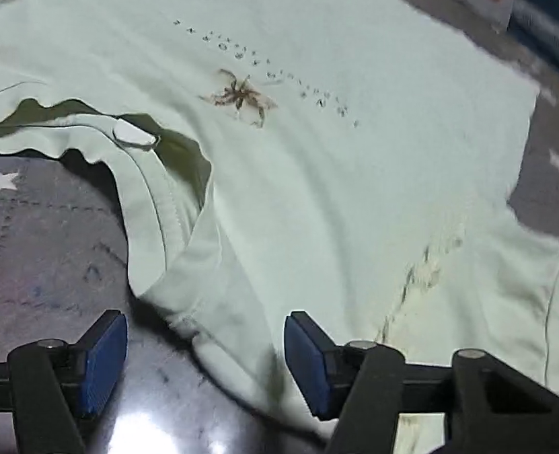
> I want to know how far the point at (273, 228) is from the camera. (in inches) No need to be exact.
approx. 9 in
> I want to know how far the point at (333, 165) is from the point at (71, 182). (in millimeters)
approx. 139 mm
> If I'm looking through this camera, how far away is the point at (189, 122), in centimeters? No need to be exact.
approx. 26 cm
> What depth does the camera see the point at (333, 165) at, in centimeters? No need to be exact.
approx. 27 cm
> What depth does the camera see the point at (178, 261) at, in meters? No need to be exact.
approx. 0.19 m
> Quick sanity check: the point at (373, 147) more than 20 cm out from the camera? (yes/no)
yes
